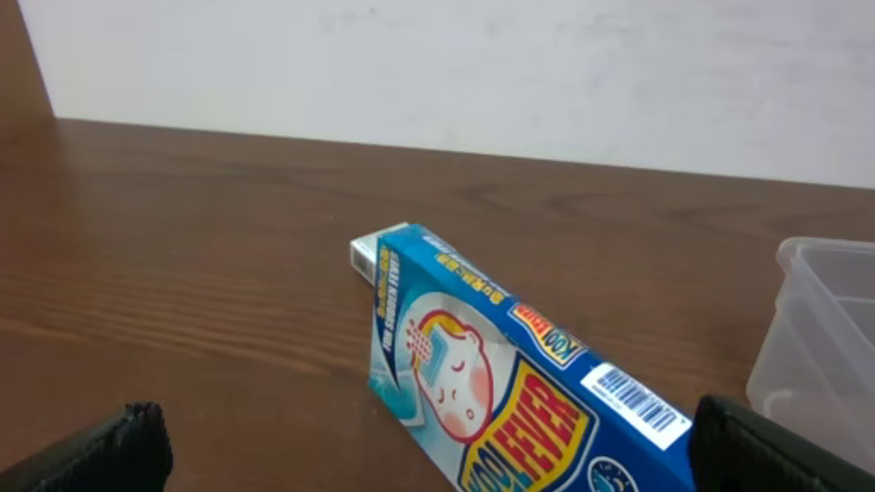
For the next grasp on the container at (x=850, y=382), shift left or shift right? Looks like right.
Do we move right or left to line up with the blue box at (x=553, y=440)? The blue box at (x=553, y=440)? right.
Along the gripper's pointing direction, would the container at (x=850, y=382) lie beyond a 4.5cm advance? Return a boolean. True
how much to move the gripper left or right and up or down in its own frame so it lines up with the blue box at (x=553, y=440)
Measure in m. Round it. Move 0.05m right and 0.09m down.
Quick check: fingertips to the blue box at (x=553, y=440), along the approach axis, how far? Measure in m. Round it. Roughly 0.08m.
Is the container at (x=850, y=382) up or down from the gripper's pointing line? It's down.
